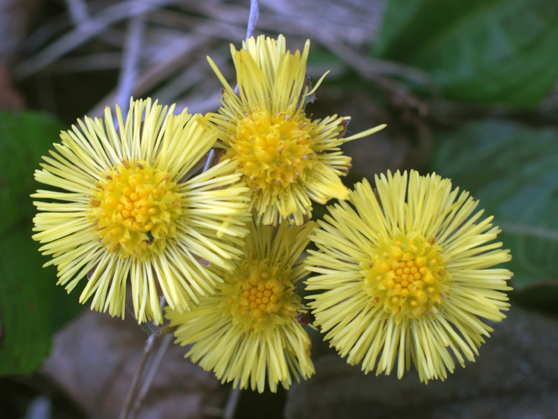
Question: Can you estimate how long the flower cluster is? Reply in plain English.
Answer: It comes to about 6.6 cm.

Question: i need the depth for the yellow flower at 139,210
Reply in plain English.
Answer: That's 8.0 cm.

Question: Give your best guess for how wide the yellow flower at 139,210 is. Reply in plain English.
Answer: Probably around 2.9 cm.

